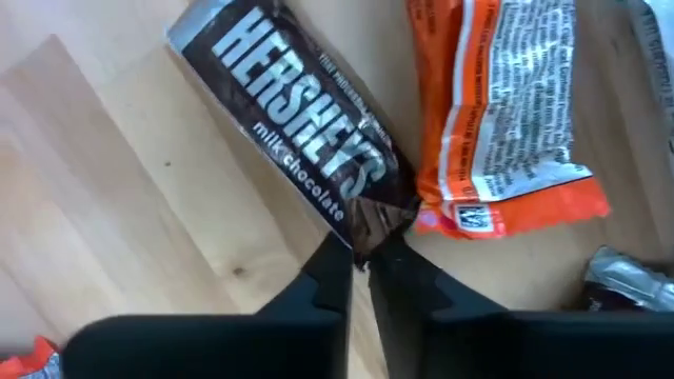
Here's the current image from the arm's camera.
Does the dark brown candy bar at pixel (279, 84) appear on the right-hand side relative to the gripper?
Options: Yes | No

No

